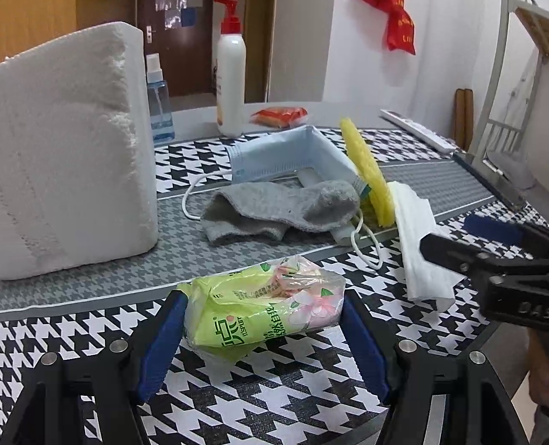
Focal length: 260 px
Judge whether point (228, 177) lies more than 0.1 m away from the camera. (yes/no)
yes

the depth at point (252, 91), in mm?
Looks like 2601 mm.

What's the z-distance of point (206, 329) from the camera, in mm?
It's roughly 94 mm from the lens.

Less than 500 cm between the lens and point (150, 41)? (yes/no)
yes

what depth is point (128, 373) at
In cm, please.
About 6.1 cm from the camera.

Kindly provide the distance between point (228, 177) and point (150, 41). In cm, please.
They're about 370.0 cm apart.

